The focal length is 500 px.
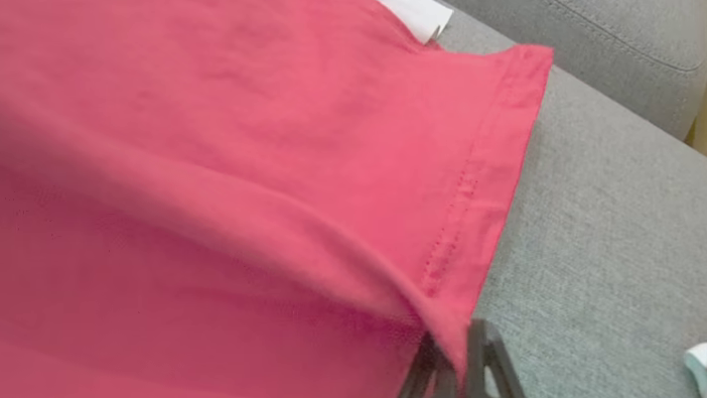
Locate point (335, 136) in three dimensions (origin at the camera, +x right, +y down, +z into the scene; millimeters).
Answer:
(-5, -18, 162)

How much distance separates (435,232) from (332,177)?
0.034 meters

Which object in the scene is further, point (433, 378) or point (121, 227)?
point (121, 227)

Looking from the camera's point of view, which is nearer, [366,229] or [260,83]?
[366,229]

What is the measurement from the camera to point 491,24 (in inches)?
16.14

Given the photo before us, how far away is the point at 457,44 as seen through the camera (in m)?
0.238

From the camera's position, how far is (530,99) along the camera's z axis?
0.586ft

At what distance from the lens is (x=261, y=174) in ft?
0.474

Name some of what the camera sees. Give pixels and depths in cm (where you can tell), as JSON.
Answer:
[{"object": "small white tag", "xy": [413, 10]}, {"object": "red hem", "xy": [504, 146], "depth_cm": 16.3}]

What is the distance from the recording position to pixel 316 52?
0.186 metres

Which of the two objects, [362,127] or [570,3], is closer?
[362,127]

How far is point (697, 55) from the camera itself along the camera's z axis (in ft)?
1.355

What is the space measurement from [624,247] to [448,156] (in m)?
0.078

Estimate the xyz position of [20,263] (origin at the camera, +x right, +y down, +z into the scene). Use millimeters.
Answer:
(-68, 14, 116)

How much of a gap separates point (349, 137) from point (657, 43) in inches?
14.17

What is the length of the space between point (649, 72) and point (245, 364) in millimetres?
415

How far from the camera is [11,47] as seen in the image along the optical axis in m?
0.154

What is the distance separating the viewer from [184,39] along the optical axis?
0.172 metres
